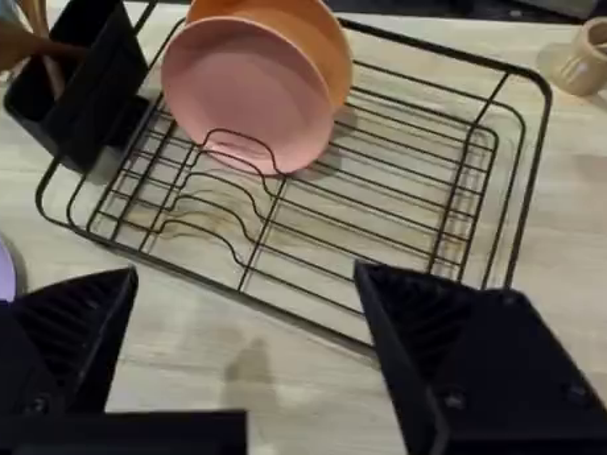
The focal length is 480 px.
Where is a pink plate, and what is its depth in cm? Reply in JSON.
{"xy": [243, 83], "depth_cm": 46.4}
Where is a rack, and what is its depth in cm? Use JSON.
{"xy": [411, 197], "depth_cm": 51.1}
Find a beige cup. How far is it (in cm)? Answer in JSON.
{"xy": [586, 67], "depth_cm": 51.1}
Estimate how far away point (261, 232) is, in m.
0.50
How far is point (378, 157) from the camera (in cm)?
53.1
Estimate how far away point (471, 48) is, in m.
0.57
